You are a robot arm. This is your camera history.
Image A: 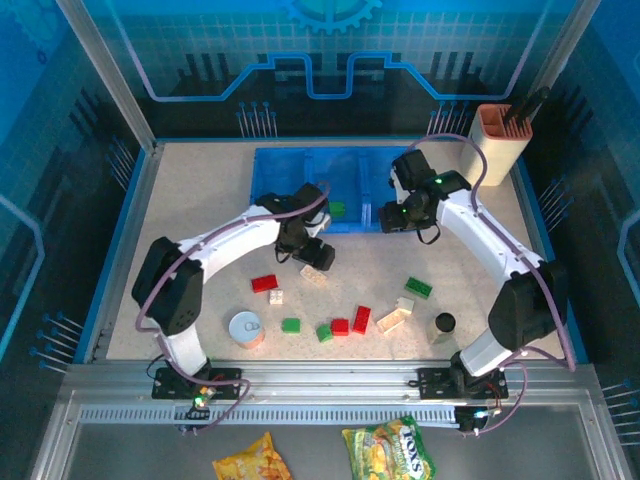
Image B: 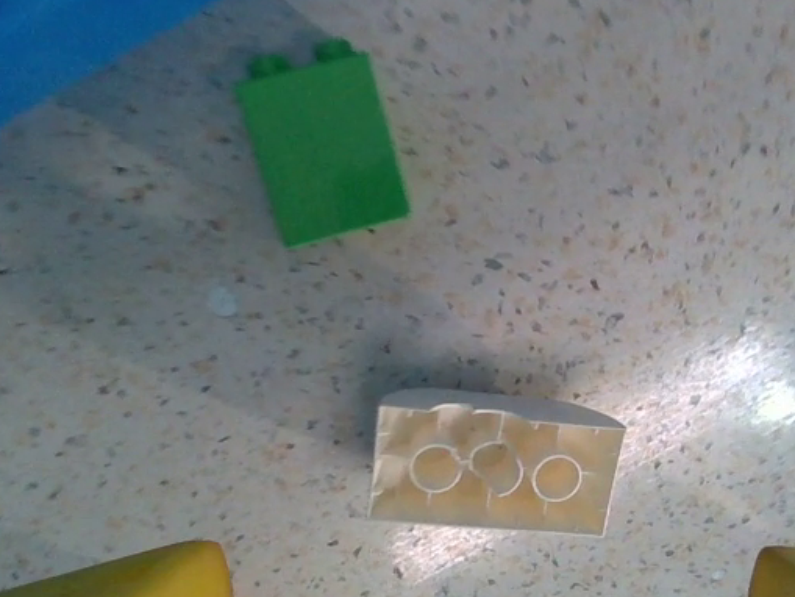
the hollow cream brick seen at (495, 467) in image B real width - 1.4 inches
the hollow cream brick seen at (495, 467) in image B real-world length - 2.5 inches
